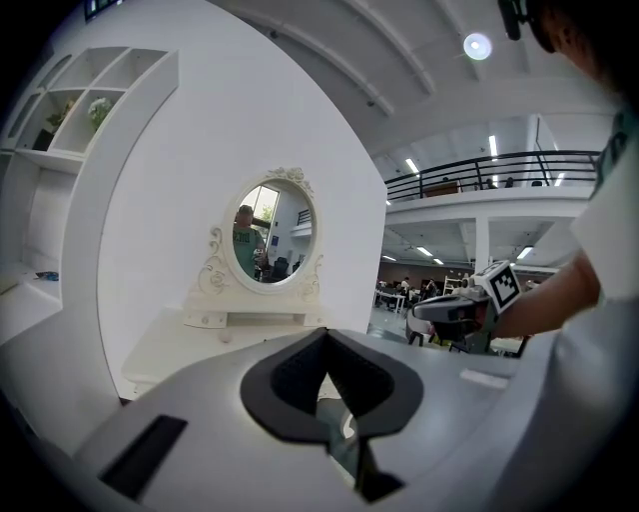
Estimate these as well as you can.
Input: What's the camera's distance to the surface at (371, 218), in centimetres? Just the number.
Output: 118.2
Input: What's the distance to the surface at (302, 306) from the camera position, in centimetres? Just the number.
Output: 79.8
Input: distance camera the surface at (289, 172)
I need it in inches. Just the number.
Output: 29.5
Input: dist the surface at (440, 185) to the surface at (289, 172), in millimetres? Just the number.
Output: 2897
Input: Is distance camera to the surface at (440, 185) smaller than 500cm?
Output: Yes.
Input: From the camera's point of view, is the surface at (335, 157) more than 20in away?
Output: Yes.
